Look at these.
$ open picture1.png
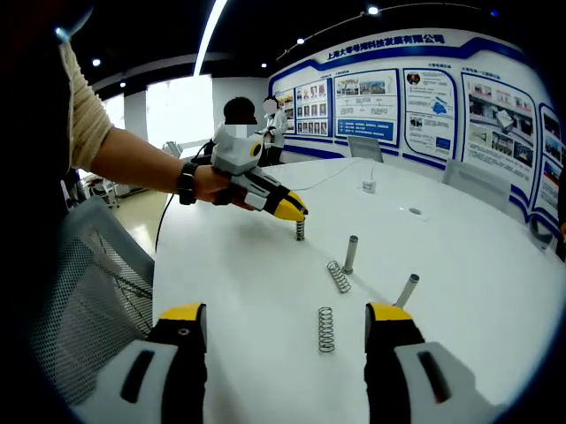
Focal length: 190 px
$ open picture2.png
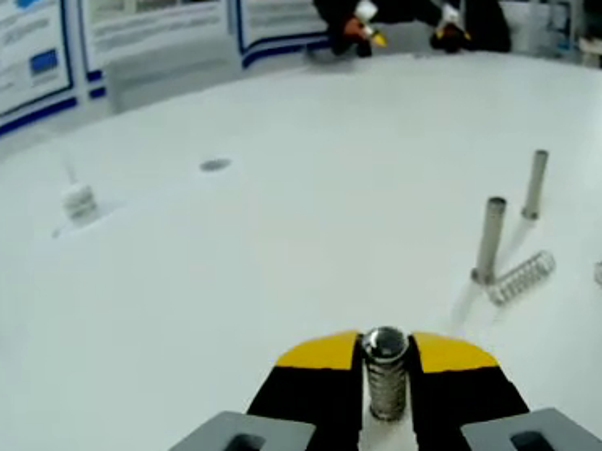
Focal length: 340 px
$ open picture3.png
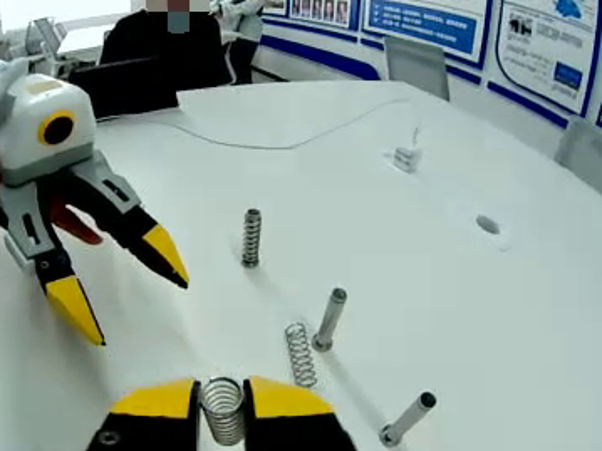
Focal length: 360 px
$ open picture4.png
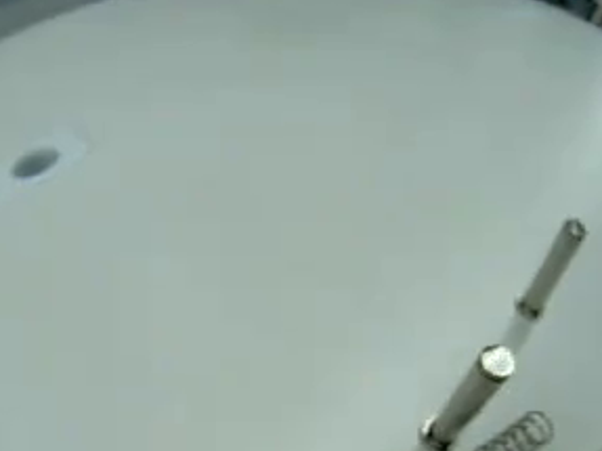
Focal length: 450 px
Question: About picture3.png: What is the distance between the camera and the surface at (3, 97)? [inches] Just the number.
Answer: 6.0

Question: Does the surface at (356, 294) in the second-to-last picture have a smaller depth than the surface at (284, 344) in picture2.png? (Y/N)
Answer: N.

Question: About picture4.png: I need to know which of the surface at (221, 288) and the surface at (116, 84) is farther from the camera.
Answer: surface at (116, 84)

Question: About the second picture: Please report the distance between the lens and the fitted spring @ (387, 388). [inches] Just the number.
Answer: 4.6

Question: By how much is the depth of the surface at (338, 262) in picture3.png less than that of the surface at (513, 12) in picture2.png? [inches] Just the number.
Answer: 52.4

